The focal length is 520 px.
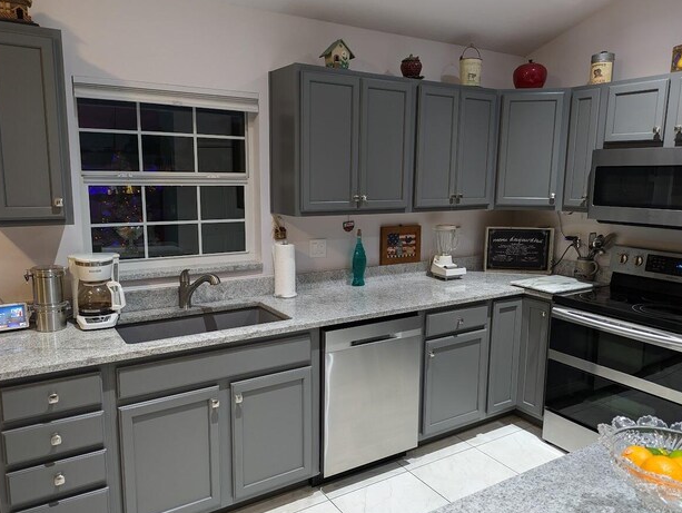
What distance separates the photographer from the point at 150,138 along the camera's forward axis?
2.74 m

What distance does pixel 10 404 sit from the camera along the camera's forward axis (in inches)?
73.5

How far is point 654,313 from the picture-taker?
2692 millimetres

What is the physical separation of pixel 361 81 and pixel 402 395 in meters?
1.75

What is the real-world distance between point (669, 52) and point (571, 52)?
26.3 inches

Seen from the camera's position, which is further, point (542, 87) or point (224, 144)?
point (542, 87)

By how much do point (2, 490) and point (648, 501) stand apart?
2082mm

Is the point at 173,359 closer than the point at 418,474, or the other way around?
the point at 173,359

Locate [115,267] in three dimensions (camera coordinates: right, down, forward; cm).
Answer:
(-104, 5, 238)

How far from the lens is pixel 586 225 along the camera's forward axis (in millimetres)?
3591

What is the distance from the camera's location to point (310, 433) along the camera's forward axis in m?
2.59

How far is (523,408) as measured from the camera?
11.0 feet

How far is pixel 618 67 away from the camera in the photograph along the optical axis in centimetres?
334

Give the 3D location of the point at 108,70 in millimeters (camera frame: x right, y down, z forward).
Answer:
(-1115, -891, 2480)

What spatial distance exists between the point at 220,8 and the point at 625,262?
2.85m

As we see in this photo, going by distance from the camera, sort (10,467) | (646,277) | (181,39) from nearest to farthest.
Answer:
(10,467), (181,39), (646,277)

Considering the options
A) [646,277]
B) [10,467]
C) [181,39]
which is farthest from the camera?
[646,277]

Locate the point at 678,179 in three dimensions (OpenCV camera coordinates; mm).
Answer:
(1762, -401, 2689)

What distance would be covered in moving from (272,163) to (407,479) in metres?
1.91

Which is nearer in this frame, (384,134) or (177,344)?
(177,344)

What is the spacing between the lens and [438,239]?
11.9 feet

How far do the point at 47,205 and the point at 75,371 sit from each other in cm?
70

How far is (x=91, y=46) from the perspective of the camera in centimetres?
243
